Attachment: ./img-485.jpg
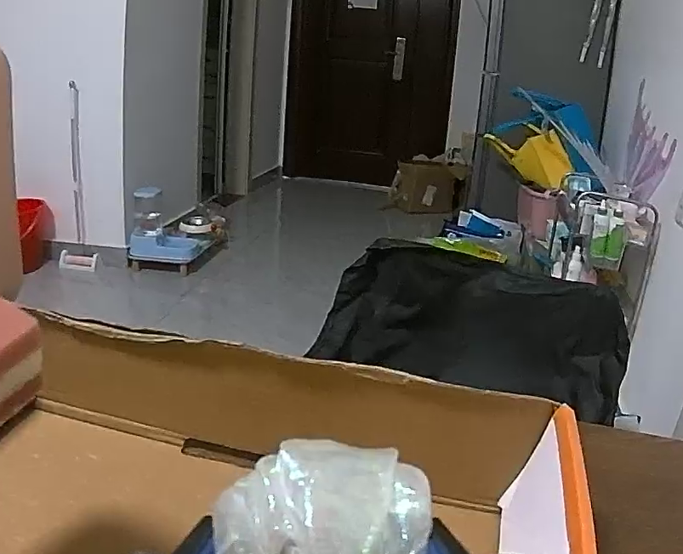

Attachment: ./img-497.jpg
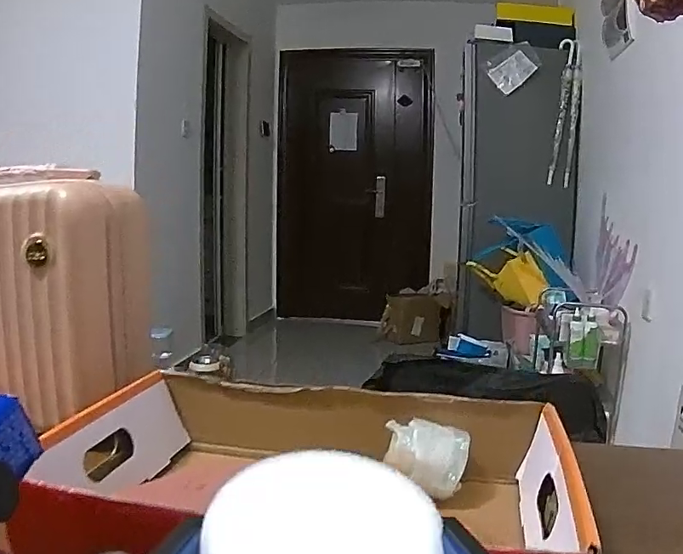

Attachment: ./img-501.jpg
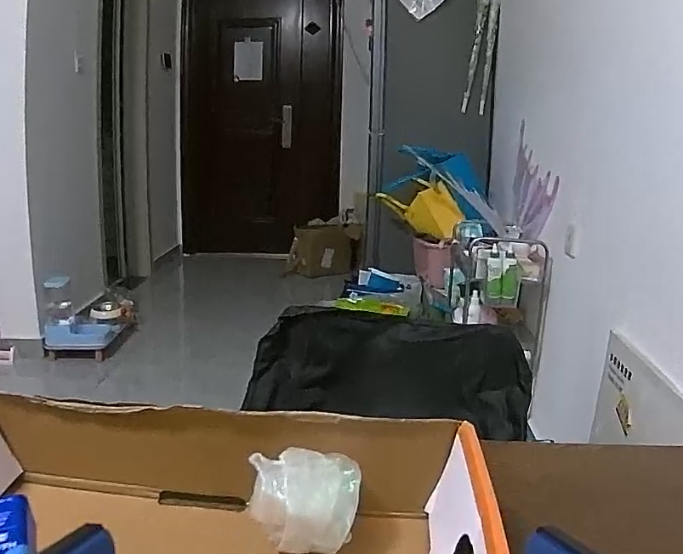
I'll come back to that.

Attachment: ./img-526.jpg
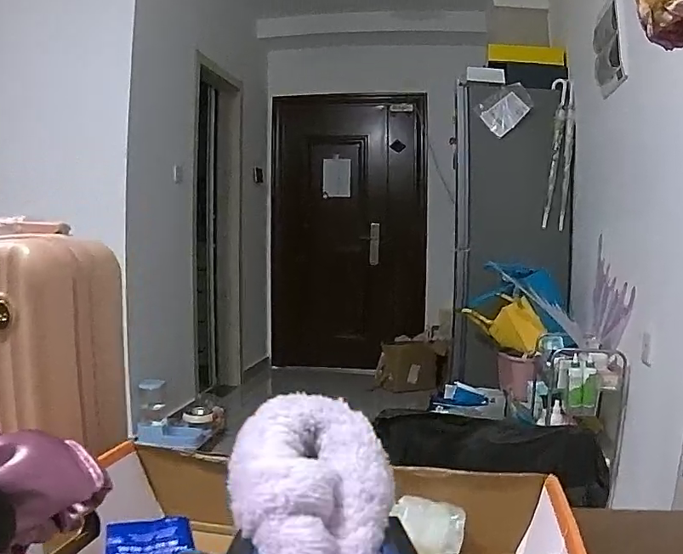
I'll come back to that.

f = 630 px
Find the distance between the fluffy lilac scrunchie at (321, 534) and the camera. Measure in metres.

Estimated at 0.11 m.

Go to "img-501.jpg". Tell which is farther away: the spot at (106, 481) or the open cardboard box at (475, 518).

It's the spot at (106, 481).

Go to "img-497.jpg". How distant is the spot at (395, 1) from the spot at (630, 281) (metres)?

approx 3.44 m

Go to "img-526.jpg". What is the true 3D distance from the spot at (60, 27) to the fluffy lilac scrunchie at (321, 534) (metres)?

Estimated: 3.25 m.

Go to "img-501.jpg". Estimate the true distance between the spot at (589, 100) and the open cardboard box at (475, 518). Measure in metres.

Best guess: 1.56 m.

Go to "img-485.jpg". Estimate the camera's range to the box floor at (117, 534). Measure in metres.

Looks like 0.27 m.

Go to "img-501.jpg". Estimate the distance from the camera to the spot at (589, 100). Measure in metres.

1.59 m from the camera.

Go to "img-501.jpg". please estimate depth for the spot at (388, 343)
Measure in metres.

Somewhere near 1.15 m.

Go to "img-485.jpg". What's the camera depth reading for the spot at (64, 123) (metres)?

It's roughly 2.61 m from the lens.

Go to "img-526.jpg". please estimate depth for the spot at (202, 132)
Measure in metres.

3.85 m or so.

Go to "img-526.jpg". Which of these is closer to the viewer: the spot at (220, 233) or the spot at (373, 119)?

It looks like the spot at (220, 233) is nearer.

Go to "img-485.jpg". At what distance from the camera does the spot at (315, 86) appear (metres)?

Maybe 4.60 m.

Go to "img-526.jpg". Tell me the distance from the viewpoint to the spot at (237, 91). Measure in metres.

That's 4.17 m.

